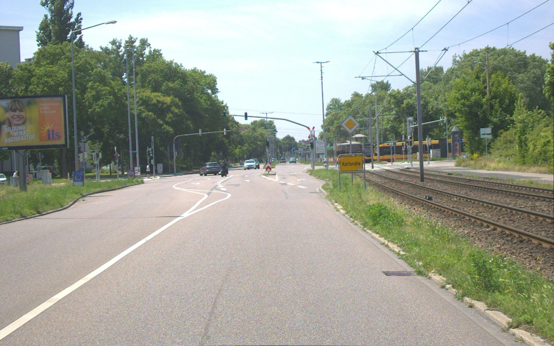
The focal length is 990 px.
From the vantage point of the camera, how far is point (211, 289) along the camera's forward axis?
39.2 ft

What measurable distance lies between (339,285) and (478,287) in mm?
2127

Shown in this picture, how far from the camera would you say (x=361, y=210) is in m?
26.9

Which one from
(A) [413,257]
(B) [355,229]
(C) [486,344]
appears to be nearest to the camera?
(C) [486,344]

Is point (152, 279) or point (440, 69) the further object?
point (440, 69)

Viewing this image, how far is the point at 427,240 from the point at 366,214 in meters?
7.78

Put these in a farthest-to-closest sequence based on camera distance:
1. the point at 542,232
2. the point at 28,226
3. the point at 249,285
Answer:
the point at 28,226 > the point at 542,232 > the point at 249,285

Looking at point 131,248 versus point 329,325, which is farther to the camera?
point 131,248

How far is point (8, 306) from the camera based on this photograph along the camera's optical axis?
1046 centimetres

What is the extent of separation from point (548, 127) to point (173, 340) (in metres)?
67.8

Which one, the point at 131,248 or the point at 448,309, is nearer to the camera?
the point at 448,309

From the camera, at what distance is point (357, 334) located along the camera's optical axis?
29.1ft

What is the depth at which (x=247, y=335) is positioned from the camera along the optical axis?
29.1 ft

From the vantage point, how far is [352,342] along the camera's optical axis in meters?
8.46

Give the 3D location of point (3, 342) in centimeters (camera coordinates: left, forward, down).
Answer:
(232, 845, 147)

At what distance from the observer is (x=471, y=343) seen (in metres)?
8.37

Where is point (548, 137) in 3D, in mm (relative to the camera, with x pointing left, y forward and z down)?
(-19883, 71788, -2344)

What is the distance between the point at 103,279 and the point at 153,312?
2846 mm

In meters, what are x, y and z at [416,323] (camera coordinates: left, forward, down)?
(-1.34, 9.36, 1.45)

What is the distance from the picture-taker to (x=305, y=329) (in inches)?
356

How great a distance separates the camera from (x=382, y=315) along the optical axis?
997 centimetres

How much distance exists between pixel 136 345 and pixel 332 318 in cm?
228

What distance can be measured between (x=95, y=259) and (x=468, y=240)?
6325mm
